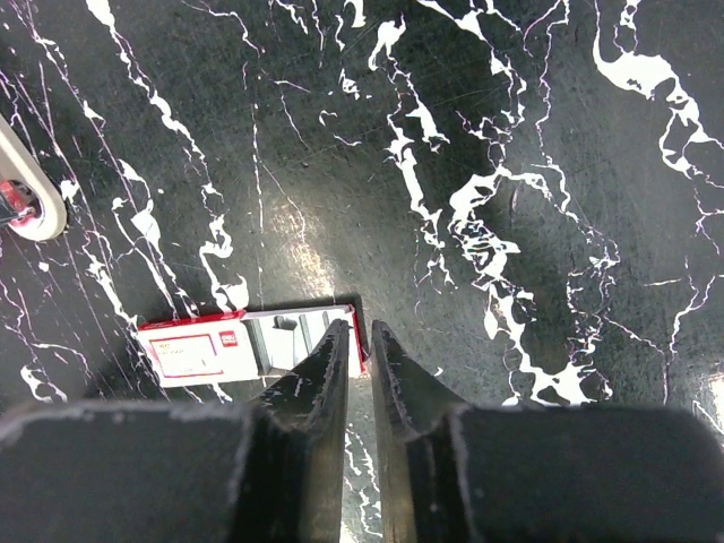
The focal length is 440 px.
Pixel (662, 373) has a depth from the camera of 8.8 in.
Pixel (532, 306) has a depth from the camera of 8.7 in.
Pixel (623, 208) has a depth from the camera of 7.8 in.
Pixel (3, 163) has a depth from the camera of 9.2 in.
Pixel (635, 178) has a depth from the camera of 7.6 in.
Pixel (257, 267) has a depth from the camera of 9.4 in.
